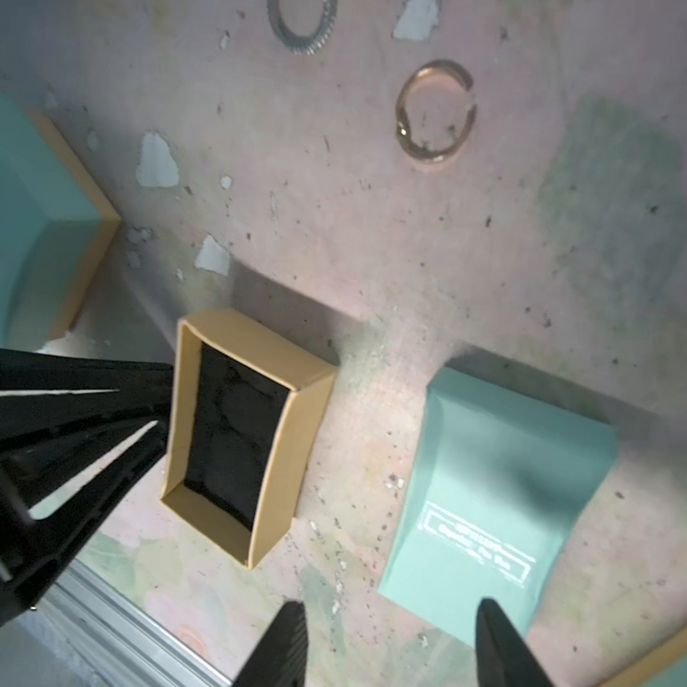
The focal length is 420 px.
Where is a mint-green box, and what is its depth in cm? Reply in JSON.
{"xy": [499, 495], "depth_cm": 11.8}
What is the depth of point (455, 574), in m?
0.133
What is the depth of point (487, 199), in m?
0.111
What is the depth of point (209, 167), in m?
0.142
